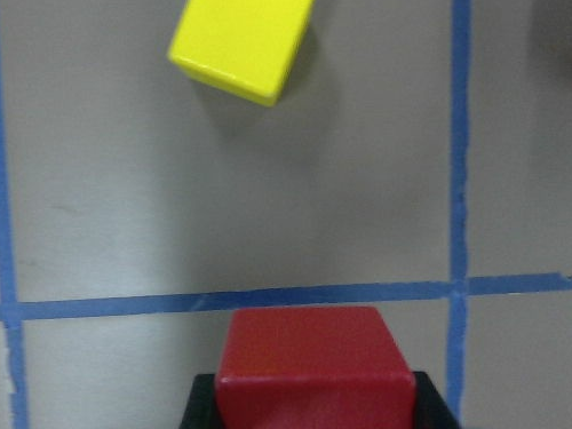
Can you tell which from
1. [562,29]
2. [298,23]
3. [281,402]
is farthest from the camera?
[562,29]

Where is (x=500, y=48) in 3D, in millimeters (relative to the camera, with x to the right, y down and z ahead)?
(110, -85, 276)

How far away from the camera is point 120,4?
0.271 m

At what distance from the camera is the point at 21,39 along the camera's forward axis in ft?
0.893

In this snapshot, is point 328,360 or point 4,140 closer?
point 328,360

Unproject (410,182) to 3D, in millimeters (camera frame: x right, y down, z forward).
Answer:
(65, -17, 282)

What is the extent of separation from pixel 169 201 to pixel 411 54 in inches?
5.81

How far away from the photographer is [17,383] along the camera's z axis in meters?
0.290

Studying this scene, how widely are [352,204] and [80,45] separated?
6.51 inches

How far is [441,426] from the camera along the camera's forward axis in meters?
0.125

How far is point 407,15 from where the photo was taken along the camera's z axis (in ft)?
0.898

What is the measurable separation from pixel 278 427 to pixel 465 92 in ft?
0.686

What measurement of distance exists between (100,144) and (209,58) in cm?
8.9

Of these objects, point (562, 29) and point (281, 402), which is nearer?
point (281, 402)

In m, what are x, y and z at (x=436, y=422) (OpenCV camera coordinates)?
(0.035, 0.049, 0.126)

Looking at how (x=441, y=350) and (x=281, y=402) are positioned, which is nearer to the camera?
(x=281, y=402)

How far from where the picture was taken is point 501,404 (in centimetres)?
29.4

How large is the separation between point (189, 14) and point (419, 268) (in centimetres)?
17.2

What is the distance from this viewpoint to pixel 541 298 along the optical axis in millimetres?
289

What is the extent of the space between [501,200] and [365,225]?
7.2 centimetres

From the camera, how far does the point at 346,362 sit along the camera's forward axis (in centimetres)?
13.8

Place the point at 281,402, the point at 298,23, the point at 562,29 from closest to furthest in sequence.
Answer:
the point at 281,402 < the point at 298,23 < the point at 562,29

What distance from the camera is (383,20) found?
27.4cm
